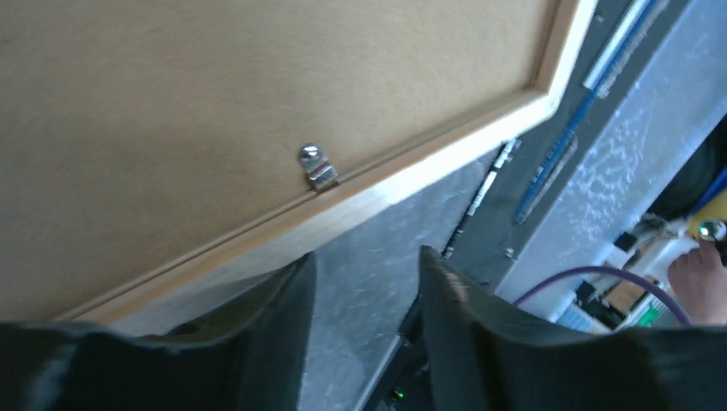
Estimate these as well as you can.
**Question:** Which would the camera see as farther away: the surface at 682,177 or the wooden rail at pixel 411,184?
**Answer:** surface at 682,177

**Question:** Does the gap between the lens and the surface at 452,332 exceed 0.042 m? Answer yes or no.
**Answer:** yes

